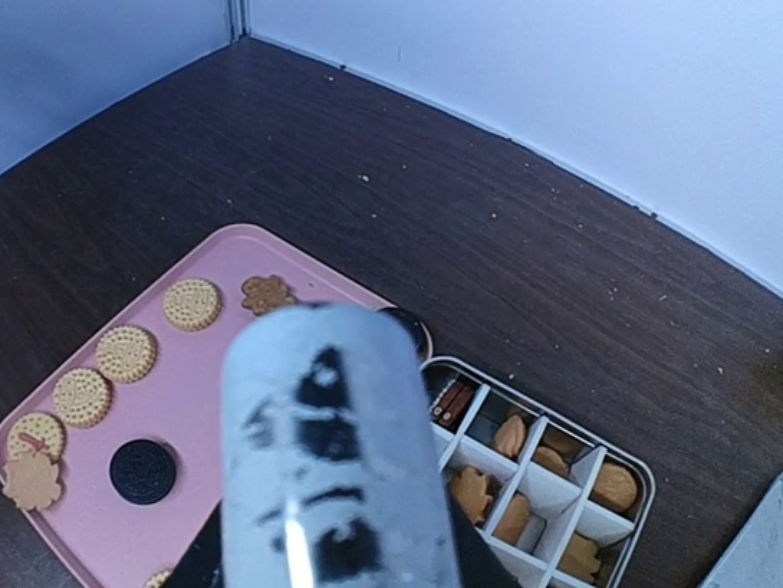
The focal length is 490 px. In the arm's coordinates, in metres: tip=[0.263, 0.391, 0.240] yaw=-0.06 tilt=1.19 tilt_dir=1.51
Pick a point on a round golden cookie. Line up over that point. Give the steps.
Round golden cookie: at (82, 396)
Where the gripper would land: (338, 502)
Offset right in the image: about -0.188 m
Offset up in the image: about 0.116 m
Image right, in the arm's axes = (cos(yaw), sin(yaw)) = (cos(-0.06), sin(-0.06)) = (0.998, -0.060)
Image up, in the arm's axes = (-sin(yaw), cos(yaw)) = (0.060, 0.998)
Move = offset right * image right + offset up * image up = -0.188 * (0.998, -0.060) + 0.116 * (0.060, 0.998) = (-0.181, 0.127) m
Goal = tip + move = (0.263, 0.391) + (-0.181, 0.127) = (0.082, 0.518) m
Length of the move = sqrt((-0.181)^2 + 0.127^2) = 0.221 m
Lined up before moving (within 0.02 m)? 0.221 >= 0.02, so no
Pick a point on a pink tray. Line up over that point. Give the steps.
Pink tray: at (114, 542)
Where the gripper would land: (338, 502)
Offset right in the image: about -0.147 m
Offset up in the image: about 0.013 m (as if seen from straight overhead; perspective puts the point's pixel below the landing spot)
Image right, in the arm's axes = (cos(yaw), sin(yaw)) = (cos(-0.06), sin(-0.06)) = (0.998, -0.060)
Image up, in the arm's axes = (-sin(yaw), cos(yaw)) = (0.060, 0.998)
Move = offset right * image right + offset up * image up = -0.147 * (0.998, -0.060) + 0.013 * (0.060, 0.998) = (-0.146, 0.022) m
Goal = tip + move = (0.263, 0.391) + (-0.146, 0.022) = (0.117, 0.413) m
Length of the move = sqrt((-0.146)^2 + 0.022^2) = 0.148 m
Lined up before moving (within 0.02 m)? 0.148 >= 0.02, so no
